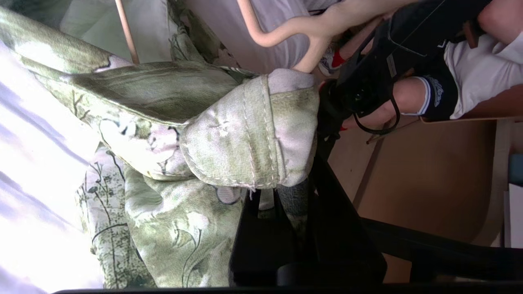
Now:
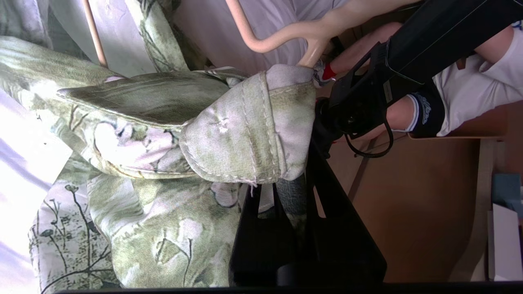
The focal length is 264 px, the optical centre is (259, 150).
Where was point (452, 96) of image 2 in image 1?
[465, 77]
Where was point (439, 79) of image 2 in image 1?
[451, 60]
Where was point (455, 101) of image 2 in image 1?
[468, 82]
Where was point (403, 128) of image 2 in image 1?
[415, 112]
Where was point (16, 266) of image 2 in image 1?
[66, 228]
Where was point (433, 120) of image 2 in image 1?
[446, 102]
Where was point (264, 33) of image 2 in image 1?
[272, 20]
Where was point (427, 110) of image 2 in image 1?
[439, 92]
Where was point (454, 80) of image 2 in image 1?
[467, 61]
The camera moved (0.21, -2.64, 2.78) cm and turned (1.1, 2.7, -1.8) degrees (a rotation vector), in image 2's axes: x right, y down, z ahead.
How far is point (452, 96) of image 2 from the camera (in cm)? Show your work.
In image 1: (465, 77)
Lens distortion: small
With the camera's turn undone = (465, 77) rotated by (-1.1, -2.7, 1.8) degrees = (447, 91)
Parallax in x = 447 - 452 = -5 px, too small to triangulate
Estimated depth ≈ 99.7 cm
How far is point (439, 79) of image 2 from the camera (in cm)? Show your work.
In image 1: (451, 60)
Lens distortion: small
With the camera's turn undone = (451, 60) rotated by (-1.1, -2.7, 1.8) degrees = (434, 74)
Parallax in x = 434 - 439 = -5 px, too small to triangulate
Estimated depth ≈ 99.3 cm
